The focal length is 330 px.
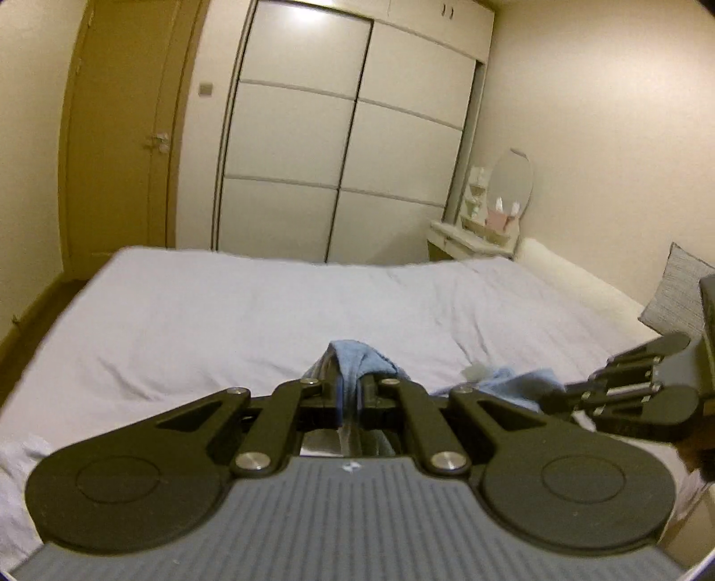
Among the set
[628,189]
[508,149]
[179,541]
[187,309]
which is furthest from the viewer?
[508,149]

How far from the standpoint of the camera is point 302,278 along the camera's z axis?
1.20 metres

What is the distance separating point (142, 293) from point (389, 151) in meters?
1.68

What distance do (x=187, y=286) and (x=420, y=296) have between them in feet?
2.71

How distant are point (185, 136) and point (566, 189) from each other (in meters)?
2.13

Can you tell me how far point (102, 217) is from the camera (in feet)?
4.81

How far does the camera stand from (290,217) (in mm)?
1974

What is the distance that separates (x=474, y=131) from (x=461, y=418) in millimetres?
2501

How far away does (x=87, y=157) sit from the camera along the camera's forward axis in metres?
1.28

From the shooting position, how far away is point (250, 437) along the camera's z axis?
0.07 m

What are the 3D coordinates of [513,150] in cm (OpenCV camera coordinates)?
(103.2, -93.4, 184.7)

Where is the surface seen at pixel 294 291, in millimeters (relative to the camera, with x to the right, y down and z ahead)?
(-193, -13, 1095)

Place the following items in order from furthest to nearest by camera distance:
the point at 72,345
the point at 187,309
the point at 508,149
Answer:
the point at 508,149, the point at 187,309, the point at 72,345

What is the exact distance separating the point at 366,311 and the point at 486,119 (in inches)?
70.83

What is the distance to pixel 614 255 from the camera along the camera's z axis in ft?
4.25

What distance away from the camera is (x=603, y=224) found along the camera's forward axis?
1346mm

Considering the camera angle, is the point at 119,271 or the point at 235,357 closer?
the point at 235,357

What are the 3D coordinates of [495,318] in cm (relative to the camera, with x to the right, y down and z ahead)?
(48.2, 7.9, 106.6)

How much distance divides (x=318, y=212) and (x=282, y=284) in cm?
101.3

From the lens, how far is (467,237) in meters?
2.00

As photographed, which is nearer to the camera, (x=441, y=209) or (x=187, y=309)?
(x=187, y=309)

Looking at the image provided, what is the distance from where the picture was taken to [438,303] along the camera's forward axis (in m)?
1.21

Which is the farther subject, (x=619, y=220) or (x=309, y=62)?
(x=309, y=62)
